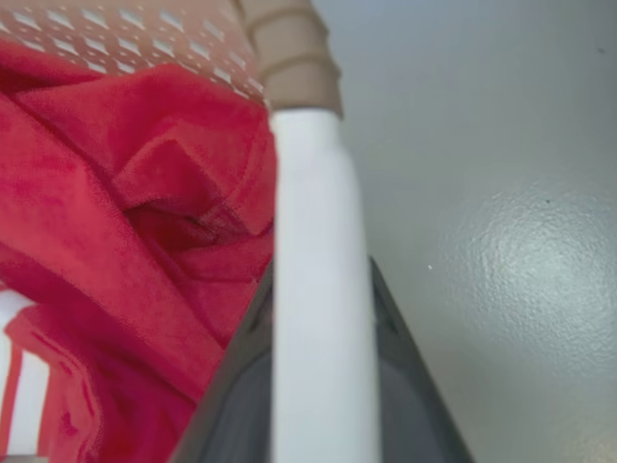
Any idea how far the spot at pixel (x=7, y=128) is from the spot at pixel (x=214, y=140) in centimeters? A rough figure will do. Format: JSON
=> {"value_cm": 7}
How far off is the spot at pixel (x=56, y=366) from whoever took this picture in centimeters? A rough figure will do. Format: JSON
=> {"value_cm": 15}
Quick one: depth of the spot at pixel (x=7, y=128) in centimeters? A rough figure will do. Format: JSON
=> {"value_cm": 16}
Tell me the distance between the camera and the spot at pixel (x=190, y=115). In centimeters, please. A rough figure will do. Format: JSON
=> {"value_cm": 16}
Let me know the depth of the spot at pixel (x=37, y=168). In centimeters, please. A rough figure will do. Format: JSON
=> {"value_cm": 15}
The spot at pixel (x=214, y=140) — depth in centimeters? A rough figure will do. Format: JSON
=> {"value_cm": 16}
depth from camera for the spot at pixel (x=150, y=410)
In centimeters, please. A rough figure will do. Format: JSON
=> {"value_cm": 15}
